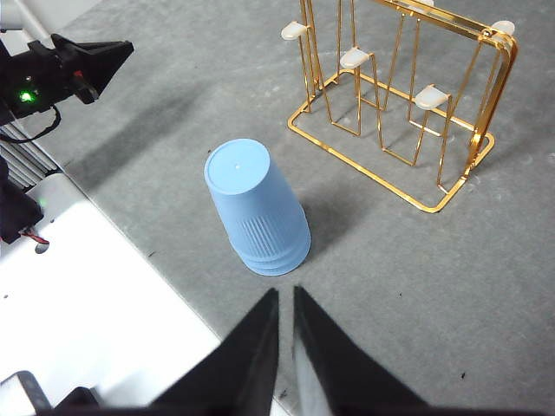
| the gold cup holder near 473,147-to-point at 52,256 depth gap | 0.086 m. |
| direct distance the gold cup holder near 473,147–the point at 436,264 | 0.125 m. |
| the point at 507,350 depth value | 0.343 m. |
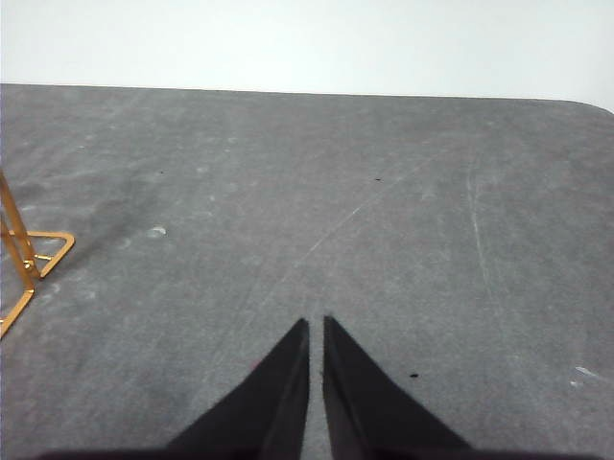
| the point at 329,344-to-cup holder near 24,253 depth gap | 0.185 m. |
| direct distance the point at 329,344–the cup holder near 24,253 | 0.270 m. |
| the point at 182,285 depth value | 0.308 m. |
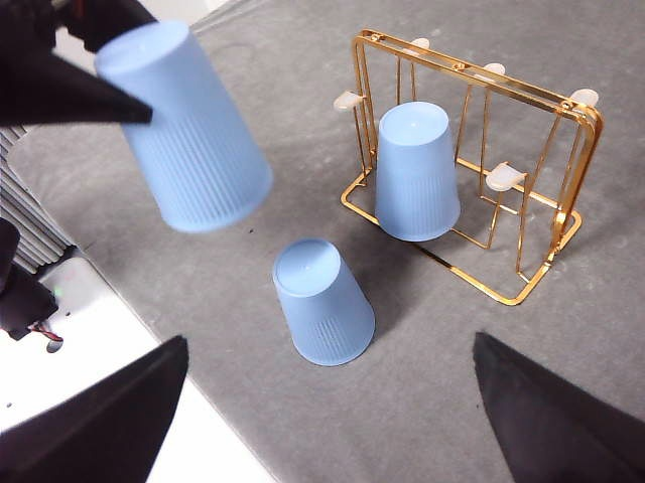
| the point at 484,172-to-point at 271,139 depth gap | 0.112 m. |
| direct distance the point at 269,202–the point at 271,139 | 0.116 m. |
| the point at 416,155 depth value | 0.363 m. |
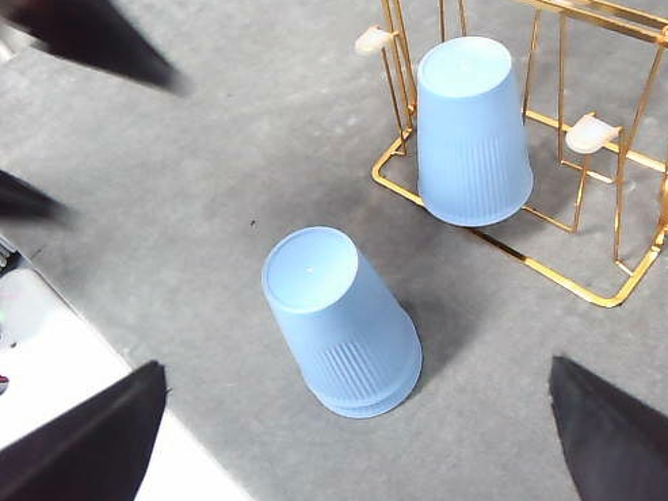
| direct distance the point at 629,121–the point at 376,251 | 0.233 m. |
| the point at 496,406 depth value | 0.394 m. |
